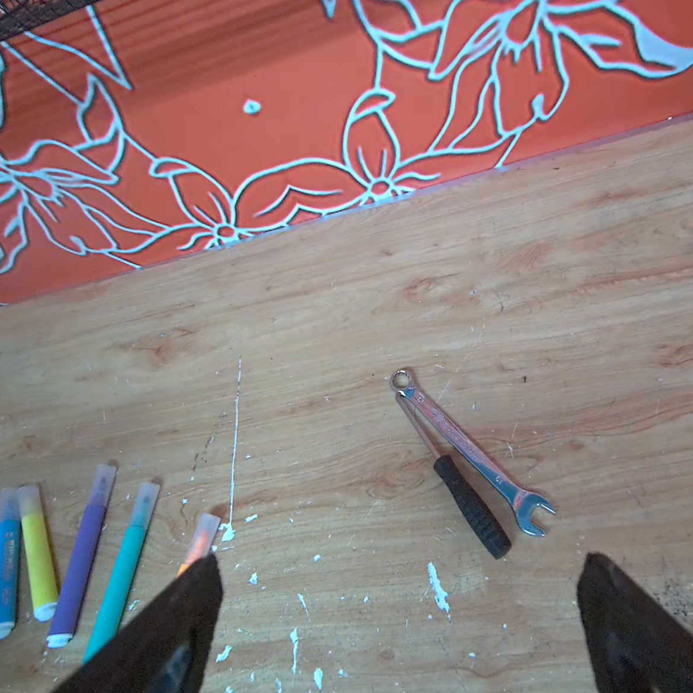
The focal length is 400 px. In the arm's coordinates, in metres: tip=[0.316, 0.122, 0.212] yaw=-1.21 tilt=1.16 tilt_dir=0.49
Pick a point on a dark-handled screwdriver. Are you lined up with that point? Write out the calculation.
Dark-handled screwdriver: pixel (479, 516)
Spot straight below the gripper: (490, 642)
Offset right in the picture ~ 0.005 m (as if seen from straight overhead; perspective puts the point's pixel left of the landing spot)
Offset up in the picture ~ 0.063 m
Picture right, in the arm's axes = (cos(yaw), sin(yaw)) = (cos(-1.21), sin(-1.21)) = (0.353, -0.936)
Picture up, in the arm's axes = (-sin(yaw), cos(yaw)) = (0.936, 0.353)
Move = offset right * picture right + offset up * picture up = 0.005 * (0.353, -0.936) + 0.063 * (0.936, 0.353) = (0.061, 0.018) m
New position = tip + move = (0.316, 0.122) + (0.061, 0.018) = (0.377, 0.140) m
Length of the move = sqrt(0.061**2 + 0.018**2) = 0.064 m
Lined up (within 0.02 m)? 0.064 >= 0.02, so no
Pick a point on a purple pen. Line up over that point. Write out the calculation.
Purple pen: pixel (65, 620)
Spot straight below the gripper: (490, 642)
Offset right in the picture ~ -0.317 m
Offset up in the picture ~ 0.021 m
Picture right, in the arm's axes = (cos(yaw), sin(yaw)) = (cos(-1.21), sin(-1.21)) = (0.353, -0.936)
Picture up, in the arm's axes = (-sin(yaw), cos(yaw)) = (0.936, 0.353)
Move = offset right * picture right + offset up * picture up = -0.317 * (0.353, -0.936) + 0.021 * (0.936, 0.353) = (-0.092, 0.304) m
New position = tip + move = (0.316, 0.122) + (-0.092, 0.304) = (0.224, 0.426) m
Length of the move = sqrt((-0.092)**2 + 0.304**2) = 0.318 m
Lined up to begin with (within 0.02 m)? 0.318 >= 0.02, so no
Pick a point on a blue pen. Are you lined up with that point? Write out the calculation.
Blue pen: pixel (5, 563)
Spot straight below the gripper: (490, 642)
Offset right in the picture ~ -0.405 m
Offset up in the picture ~ 0.063 m
Picture right, in the arm's axes = (cos(yaw), sin(yaw)) = (cos(-1.21), sin(-1.21)) = (0.353, -0.936)
Picture up, in the arm's axes = (-sin(yaw), cos(yaw)) = (0.936, 0.353)
Move = offset right * picture right + offset up * picture up = -0.405 * (0.353, -0.936) + 0.063 * (0.936, 0.353) = (-0.084, 0.401) m
New position = tip + move = (0.316, 0.122) + (-0.084, 0.401) = (0.232, 0.523) m
Length of the move = sqrt((-0.084)**2 + 0.401**2) = 0.410 m
Lined up (within 0.02 m)? 0.410 >= 0.02, so no
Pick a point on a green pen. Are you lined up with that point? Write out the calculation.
Green pen: pixel (113, 605)
Spot straight below the gripper: (490, 642)
Offset right in the picture ~ -0.278 m
Offset up in the picture ~ 0.029 m
Picture right, in the arm's axes = (cos(yaw), sin(yaw)) = (cos(-1.21), sin(-1.21)) = (0.353, -0.936)
Picture up, in the arm's axes = (-sin(yaw), cos(yaw)) = (0.936, 0.353)
Move = offset right * picture right + offset up * picture up = -0.278 * (0.353, -0.936) + 0.029 * (0.936, 0.353) = (-0.071, 0.270) m
New position = tip + move = (0.316, 0.122) + (-0.071, 0.270) = (0.245, 0.392) m
Length of the move = sqrt((-0.071)**2 + 0.270**2) = 0.279 m
Lined up (within 0.02 m)? 0.279 >= 0.02, so no
